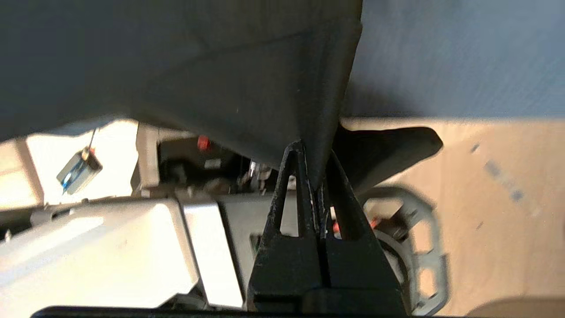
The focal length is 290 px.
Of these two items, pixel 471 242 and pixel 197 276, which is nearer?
pixel 197 276

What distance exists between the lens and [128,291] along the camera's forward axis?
32.9cm

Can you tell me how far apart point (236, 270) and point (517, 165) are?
636mm

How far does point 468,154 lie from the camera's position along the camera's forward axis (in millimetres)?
639

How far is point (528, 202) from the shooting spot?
2.081 ft

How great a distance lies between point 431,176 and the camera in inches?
26.98

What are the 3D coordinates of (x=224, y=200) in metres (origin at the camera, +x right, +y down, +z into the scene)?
(-0.069, 0.049, 0.333)

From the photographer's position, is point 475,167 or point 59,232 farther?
point 475,167

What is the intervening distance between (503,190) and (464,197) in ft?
0.261

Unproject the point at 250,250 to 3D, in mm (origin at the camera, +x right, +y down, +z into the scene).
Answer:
(-38, 110, 339)

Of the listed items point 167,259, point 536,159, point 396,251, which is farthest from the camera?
point 536,159

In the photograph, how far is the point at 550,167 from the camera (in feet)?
1.941

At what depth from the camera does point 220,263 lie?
1.166ft

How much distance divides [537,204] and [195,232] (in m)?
0.732

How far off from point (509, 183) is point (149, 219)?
73.0 centimetres

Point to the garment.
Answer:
[247,88]

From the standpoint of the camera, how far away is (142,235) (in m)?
0.346

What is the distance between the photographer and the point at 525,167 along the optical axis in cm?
60.8
